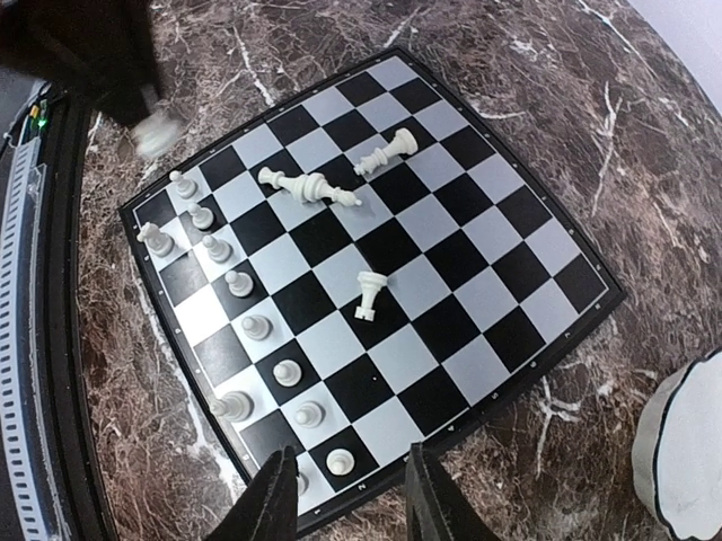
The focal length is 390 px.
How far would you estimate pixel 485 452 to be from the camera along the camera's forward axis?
0.22m

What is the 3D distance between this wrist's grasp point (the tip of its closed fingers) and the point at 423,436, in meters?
0.13

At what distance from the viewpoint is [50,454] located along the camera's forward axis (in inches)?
9.15

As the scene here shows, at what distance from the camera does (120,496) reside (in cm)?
22.3

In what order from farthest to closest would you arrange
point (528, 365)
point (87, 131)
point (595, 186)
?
point (87, 131)
point (595, 186)
point (528, 365)

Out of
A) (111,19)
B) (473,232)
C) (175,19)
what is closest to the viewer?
(111,19)

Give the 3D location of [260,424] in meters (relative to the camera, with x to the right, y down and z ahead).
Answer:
(-0.055, 0.094, 0.220)

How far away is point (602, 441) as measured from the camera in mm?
212

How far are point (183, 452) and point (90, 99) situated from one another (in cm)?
22.9

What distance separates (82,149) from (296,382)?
0.33 m

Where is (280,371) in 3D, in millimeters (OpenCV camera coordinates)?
(-41, 59, 221)

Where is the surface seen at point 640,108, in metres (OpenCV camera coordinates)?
(0.291, -0.164, 0.290)

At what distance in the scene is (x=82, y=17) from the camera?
0.229ft

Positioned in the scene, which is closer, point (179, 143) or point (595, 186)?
point (595, 186)

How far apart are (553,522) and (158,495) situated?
0.907 feet

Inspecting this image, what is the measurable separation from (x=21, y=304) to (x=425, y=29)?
1.569 feet

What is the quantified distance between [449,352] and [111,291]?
0.26 metres

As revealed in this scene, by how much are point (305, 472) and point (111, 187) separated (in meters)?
0.29

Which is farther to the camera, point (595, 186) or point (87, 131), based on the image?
point (87, 131)

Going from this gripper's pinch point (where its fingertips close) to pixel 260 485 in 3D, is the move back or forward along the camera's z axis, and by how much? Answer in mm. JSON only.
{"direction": "back", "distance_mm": 19}

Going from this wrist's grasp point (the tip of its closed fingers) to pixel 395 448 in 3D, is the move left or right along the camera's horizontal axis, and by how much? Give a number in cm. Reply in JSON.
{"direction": "right", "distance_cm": 2.6}

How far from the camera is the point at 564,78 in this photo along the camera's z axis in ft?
1.00

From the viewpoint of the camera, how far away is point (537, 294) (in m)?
0.23

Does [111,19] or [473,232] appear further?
[473,232]

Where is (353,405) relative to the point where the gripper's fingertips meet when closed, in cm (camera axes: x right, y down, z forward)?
(0.1, 2.7, 12.6)

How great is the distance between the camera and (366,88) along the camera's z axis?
0.29 meters

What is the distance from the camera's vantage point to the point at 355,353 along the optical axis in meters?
0.23
